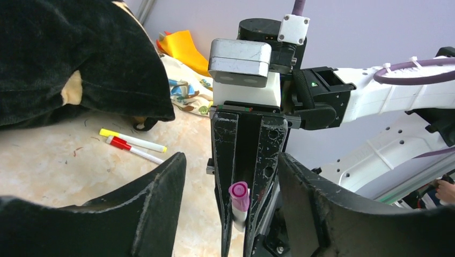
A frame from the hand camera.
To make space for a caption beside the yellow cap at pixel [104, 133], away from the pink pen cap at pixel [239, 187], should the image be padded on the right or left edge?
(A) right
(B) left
(B)
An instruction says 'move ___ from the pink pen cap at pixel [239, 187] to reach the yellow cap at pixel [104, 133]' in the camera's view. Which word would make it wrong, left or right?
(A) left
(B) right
(B)
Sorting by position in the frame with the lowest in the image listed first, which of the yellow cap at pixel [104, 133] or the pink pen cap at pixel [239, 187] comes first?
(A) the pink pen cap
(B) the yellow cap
(A)
